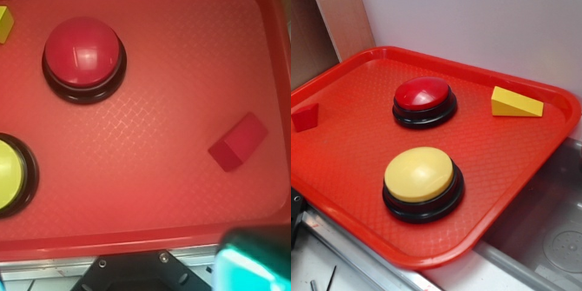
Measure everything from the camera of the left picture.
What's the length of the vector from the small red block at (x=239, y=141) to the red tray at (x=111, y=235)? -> That's roughly 17.4 cm.
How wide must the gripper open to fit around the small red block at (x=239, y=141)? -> 3.7 cm, roughly.
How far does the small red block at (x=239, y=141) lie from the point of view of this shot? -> I'd say 31.2 cm.
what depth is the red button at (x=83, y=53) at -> I'd estimate 29.8 cm.
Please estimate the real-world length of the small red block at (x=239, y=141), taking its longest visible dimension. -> Estimated 6.8 cm.
